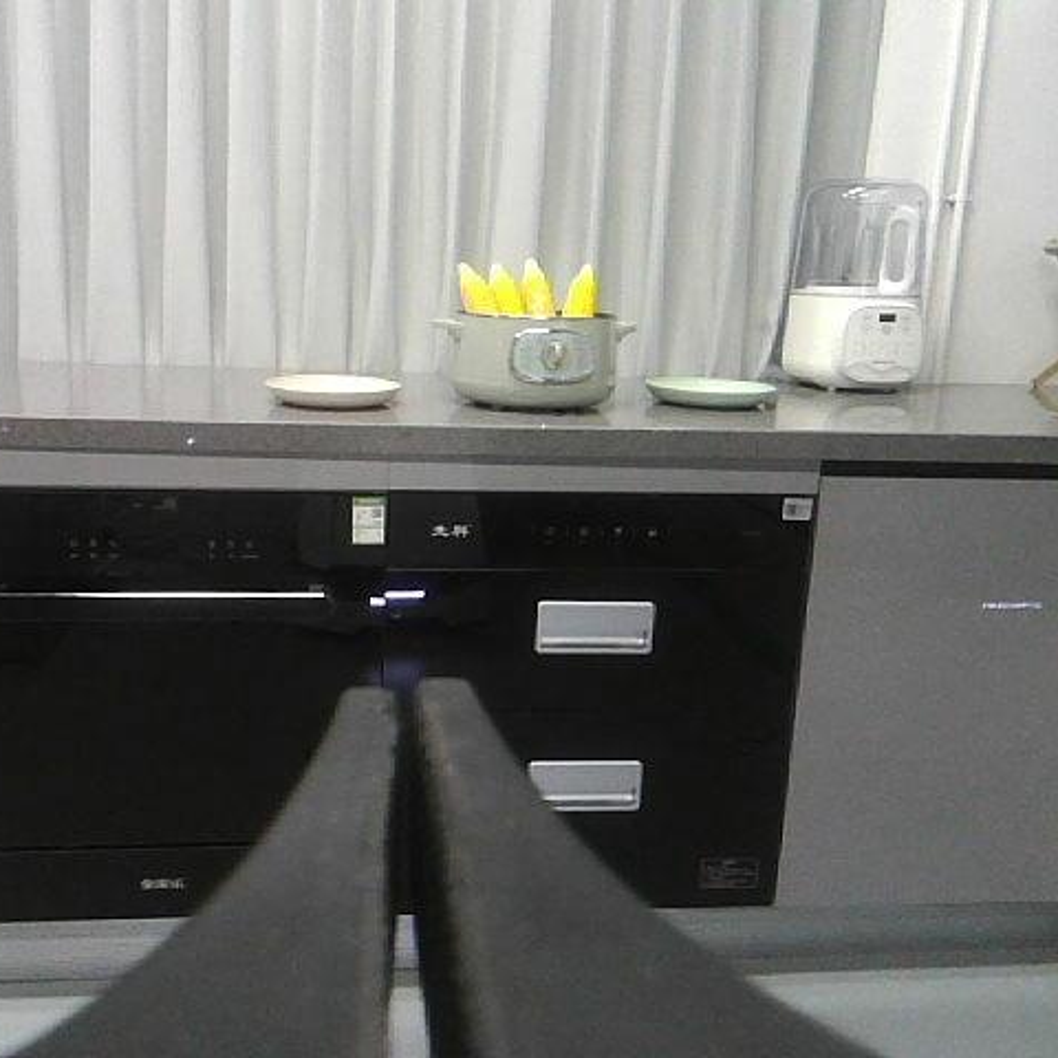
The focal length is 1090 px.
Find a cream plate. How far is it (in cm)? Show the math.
Pixel: (333, 391)
Edges: (270, 391), (400, 391)
Apparent span = 400 − 270 = 130 px
Actual span ≈ 18.2 cm
Depth = focal length × actual span / apparent span = 1090 × 18.2 / 130 = 152.6 cm
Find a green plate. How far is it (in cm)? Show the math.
Pixel: (710, 393)
Edges: (646, 388), (773, 397)
Apparent span = √((773 − 646)² + (397 − 388)²) = 127 px
Actual span ≈ 18.7 cm
Depth = focal length × actual span / apparent span = 1090 × 18.7 / 127 = 160.5 cm
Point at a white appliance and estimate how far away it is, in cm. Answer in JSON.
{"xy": [856, 287], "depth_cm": 190.9}
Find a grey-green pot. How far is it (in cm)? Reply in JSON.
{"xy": [532, 364], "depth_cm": 150.3}
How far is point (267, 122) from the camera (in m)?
1.927
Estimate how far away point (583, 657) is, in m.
1.513
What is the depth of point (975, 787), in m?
1.614
